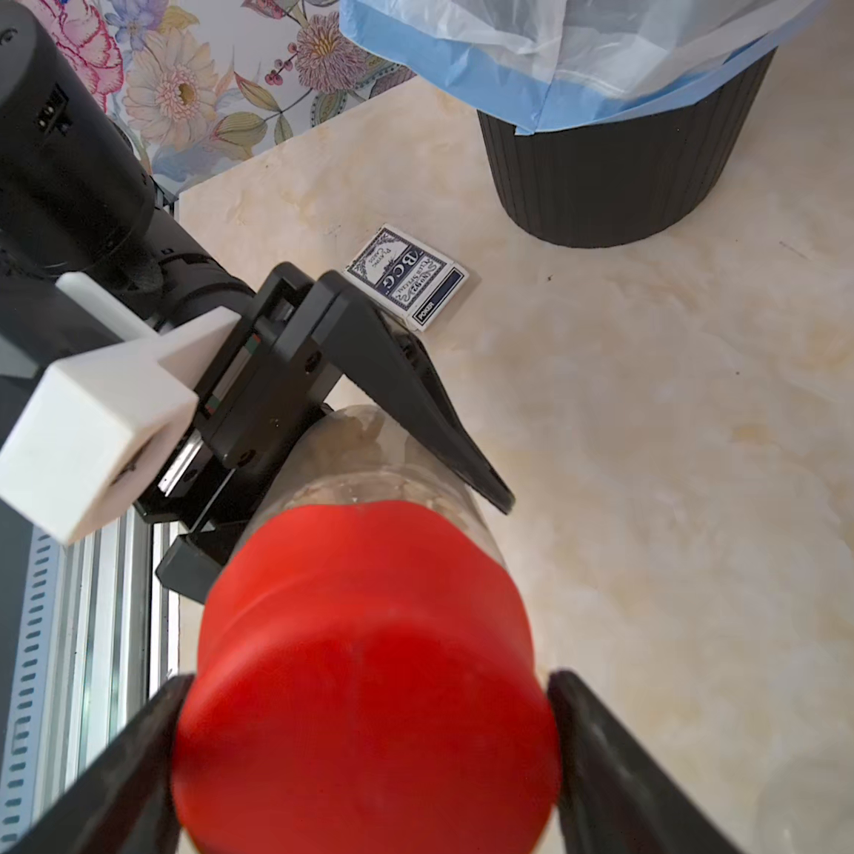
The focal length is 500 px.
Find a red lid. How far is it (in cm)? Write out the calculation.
Pixel: (366, 764)
Edges: (189, 695), (544, 695)
Size in pixels = 544 - 189 = 355 px
Actual size ~ 5.7 cm
Depth = focal length * actual size / size in pixels = 500 * 5.7 / 355 = 8.0 cm
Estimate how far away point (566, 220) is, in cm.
39.2
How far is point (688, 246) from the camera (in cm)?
38.5
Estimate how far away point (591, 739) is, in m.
0.08
